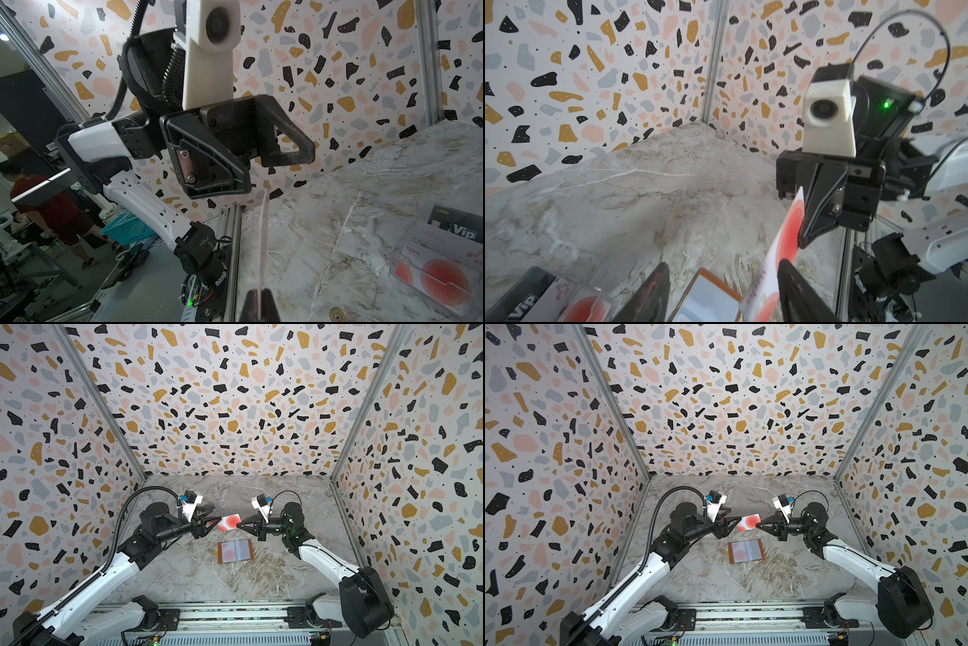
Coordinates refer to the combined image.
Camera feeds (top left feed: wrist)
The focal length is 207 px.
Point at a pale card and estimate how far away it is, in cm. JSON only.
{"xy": [453, 248], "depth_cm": 29.2}
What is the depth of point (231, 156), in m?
0.13
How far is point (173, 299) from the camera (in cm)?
54.0
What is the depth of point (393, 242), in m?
0.39
